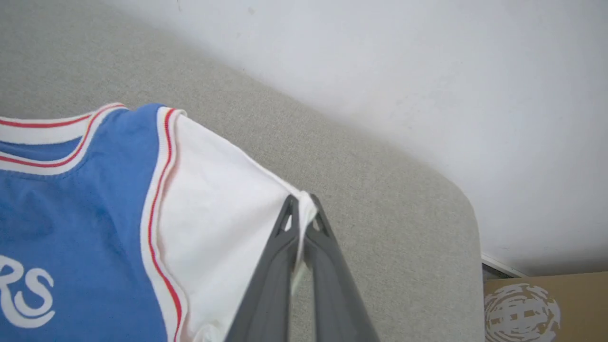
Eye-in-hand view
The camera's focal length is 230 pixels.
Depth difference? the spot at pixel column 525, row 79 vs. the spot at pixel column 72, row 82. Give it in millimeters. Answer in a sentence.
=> Along the depth axis, the spot at pixel column 525, row 79 lies beyond the spot at pixel column 72, row 82 by 52 mm.
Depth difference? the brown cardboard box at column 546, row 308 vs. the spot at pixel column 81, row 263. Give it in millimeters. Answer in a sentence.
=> Along the depth axis, the brown cardboard box at column 546, row 308 lies beyond the spot at pixel column 81, row 263 by 362 mm.
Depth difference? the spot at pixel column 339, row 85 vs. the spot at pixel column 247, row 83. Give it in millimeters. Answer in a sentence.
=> Along the depth axis, the spot at pixel column 339, row 85 lies beyond the spot at pixel column 247, row 83 by 60 mm.
